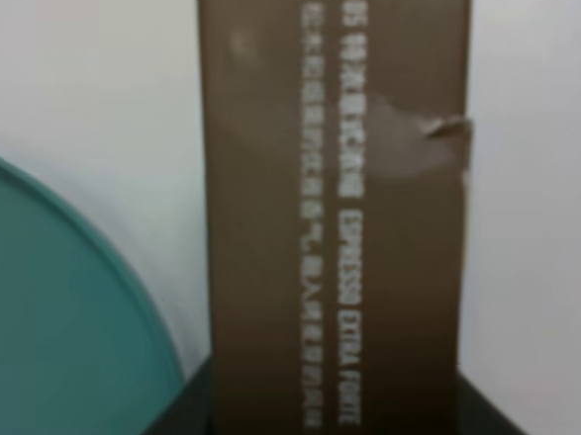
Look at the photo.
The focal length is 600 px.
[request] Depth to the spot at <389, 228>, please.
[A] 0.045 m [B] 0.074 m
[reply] B
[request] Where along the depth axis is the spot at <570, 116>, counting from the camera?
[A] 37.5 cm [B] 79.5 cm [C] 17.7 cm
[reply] C
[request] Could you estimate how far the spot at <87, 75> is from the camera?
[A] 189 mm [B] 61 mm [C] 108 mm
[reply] A
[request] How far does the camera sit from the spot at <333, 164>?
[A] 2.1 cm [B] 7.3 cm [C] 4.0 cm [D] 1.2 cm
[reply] B
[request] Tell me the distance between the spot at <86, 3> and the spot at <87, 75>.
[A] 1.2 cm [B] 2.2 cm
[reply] B
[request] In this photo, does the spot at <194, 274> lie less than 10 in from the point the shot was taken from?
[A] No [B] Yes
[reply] B
